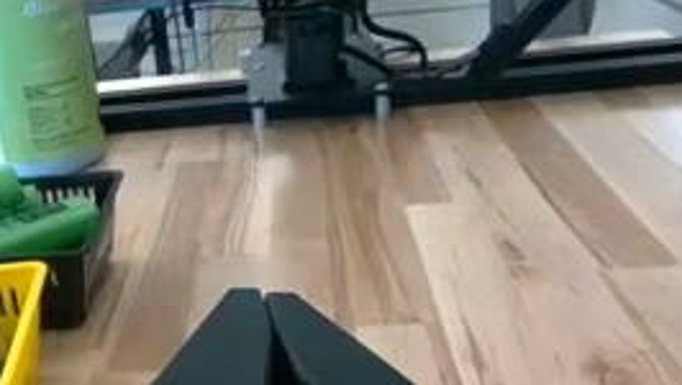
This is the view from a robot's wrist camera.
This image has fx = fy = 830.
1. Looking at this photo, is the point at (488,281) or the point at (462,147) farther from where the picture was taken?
The point at (462,147).
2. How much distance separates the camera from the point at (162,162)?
About 69.3 cm.
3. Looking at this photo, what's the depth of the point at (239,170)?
About 66.5 cm.
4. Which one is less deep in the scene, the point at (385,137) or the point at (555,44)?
The point at (385,137).
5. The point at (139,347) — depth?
About 44.9 cm.
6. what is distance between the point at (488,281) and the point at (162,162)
About 30.9 cm.
